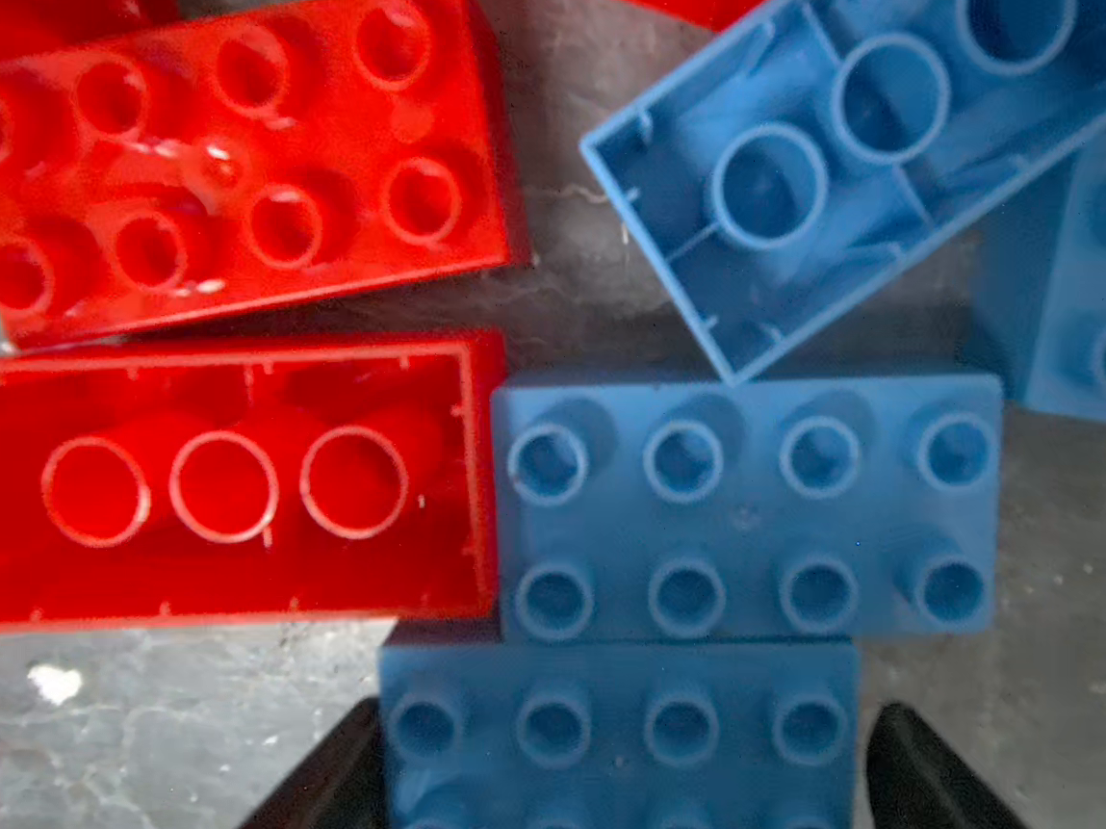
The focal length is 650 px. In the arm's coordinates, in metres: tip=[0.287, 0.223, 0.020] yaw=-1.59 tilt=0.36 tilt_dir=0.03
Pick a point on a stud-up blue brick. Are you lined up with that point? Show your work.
Stud-up blue brick: at (699, 507)
Where the gripper would land: (635, 729)
Offset right in the image ≈ 0.008 m
Offset up in the image ≈ 0.034 m
Image right, in the arm's axes = (cos(yaw), sin(yaw)) = (cos(-1.59), sin(-1.59)) = (-0.019, -1.000)
Image up, in the arm's axes = (-sin(yaw), cos(yaw)) = (1.000, -0.019)
Move = offset right × image right + offset up × image up = 0.008 × (-0.019, -1.000) + 0.034 × (1.000, -0.019) = (0.034, -0.009) m
Target = tip + move = (0.287, 0.223) + (0.034, -0.009) = (0.321, 0.214) m
Length of the move = √(0.034² + (-0.009)²) = 0.035 m
Lined up (within 0.02 m)? 0.035 ≥ 0.02, so no
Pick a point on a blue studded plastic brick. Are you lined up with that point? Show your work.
Blue studded plastic brick: at (1007, 13)
Where the gripper would land: (635, 729)
Offset right in the image ≈ 0.043 m
Offset up in the image ≈ 0.089 m
Image right, in the arm's axes = (cos(yaw), sin(yaw)) = (cos(-1.59), sin(-1.59)) = (-0.019, -1.000)
Image up, in the arm's axes = (-sin(yaw), cos(yaw)) = (1.000, -0.019)
Move = offset right × image right + offset up × image up = 0.043 × (-0.019, -1.000) + 0.089 × (1.000, -0.019) = (0.088, -0.045) m
Target = tip + move = (0.287, 0.223) + (0.088, -0.045) = (0.375, 0.178) m
Length of the move = √(0.088² + (-0.045)²) = 0.099 m
Lined up (within 0.02 m)? 0.099 ≥ 0.02, so no
